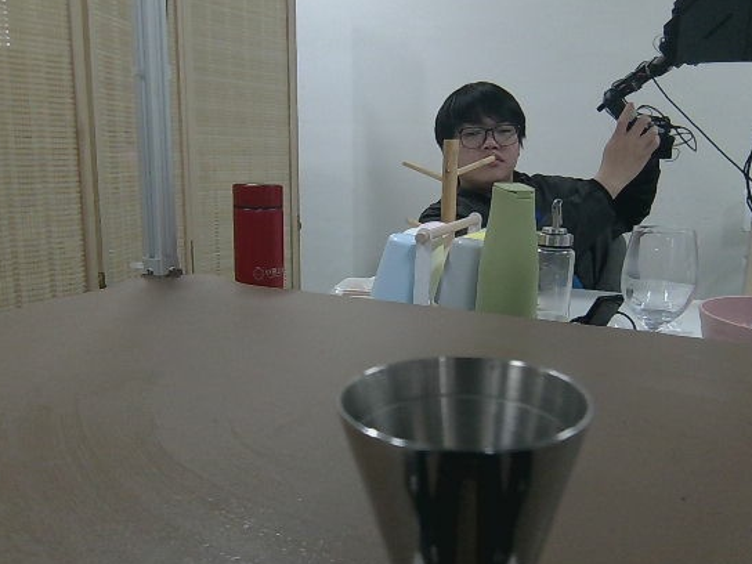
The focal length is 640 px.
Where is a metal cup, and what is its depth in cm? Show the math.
Pixel: (473, 495)
Edge pixels: (365, 485), (564, 485)
Apparent span = 564 − 365 = 199 px
Physical span ≈ 4.4 cm
Depth = focal length × physical span / apparent span = 640 × 4.4 / 199 = 14.2 cm
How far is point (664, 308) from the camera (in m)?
0.675
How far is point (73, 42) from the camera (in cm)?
121.8
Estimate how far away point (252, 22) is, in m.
1.760
